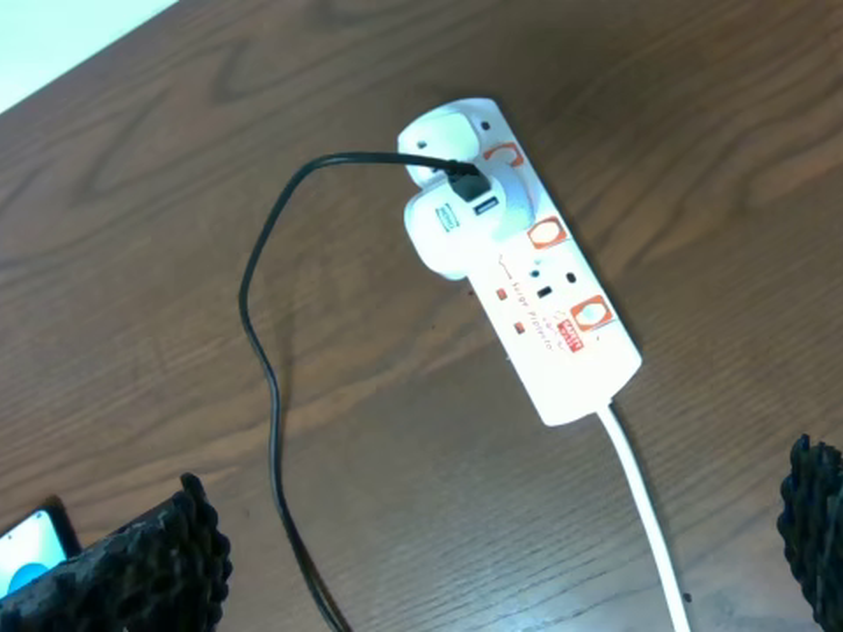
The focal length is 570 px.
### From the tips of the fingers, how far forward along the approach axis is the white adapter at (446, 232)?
22.7 cm

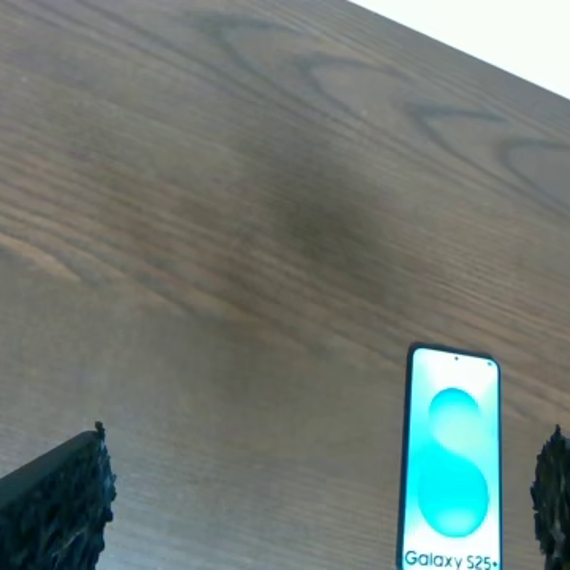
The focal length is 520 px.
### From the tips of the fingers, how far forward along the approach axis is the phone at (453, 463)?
20.2 cm

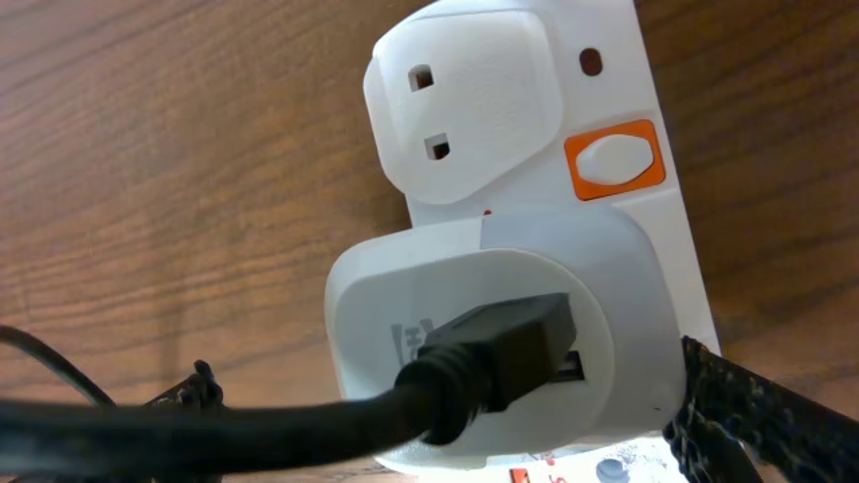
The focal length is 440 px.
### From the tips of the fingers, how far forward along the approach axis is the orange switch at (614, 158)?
2.6 cm

